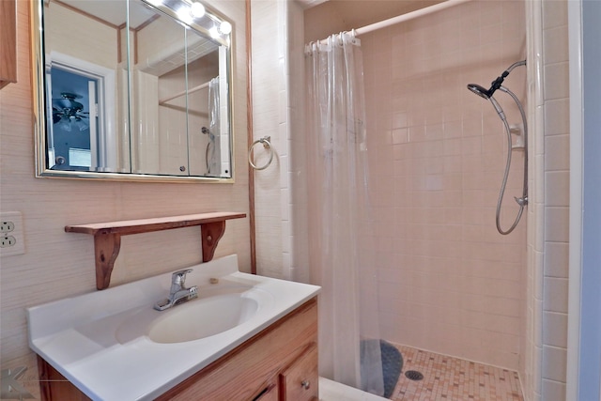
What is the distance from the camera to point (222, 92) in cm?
137

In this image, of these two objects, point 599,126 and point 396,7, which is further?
point 396,7

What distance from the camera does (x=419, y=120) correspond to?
203 centimetres

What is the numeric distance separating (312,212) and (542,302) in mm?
978

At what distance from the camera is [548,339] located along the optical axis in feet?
3.04

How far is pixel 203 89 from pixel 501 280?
2029 millimetres

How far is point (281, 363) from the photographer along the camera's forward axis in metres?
0.94

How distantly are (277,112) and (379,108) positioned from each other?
3.39 feet

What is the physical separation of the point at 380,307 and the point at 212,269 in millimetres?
1461

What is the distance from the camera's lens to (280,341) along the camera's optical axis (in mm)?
929

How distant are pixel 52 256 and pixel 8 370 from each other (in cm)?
28

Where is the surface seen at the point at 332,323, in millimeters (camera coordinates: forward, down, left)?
(1517, 640, -168)

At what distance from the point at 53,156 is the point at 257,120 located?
883 mm

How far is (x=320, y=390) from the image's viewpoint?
4.54ft

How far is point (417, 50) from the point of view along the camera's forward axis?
203cm

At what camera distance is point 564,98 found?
0.88 metres

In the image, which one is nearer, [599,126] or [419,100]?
[599,126]

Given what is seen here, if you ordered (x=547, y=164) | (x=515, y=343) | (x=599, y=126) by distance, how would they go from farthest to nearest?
(x=515, y=343) → (x=547, y=164) → (x=599, y=126)

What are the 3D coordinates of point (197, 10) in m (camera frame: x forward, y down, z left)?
(1.25, -0.81, 0.44)

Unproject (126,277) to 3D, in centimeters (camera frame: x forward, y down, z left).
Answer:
(99, 26, 59)

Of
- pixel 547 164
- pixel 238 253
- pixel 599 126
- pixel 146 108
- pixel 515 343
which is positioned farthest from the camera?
pixel 515 343

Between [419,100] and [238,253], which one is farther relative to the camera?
[419,100]

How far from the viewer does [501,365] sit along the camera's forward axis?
1834mm
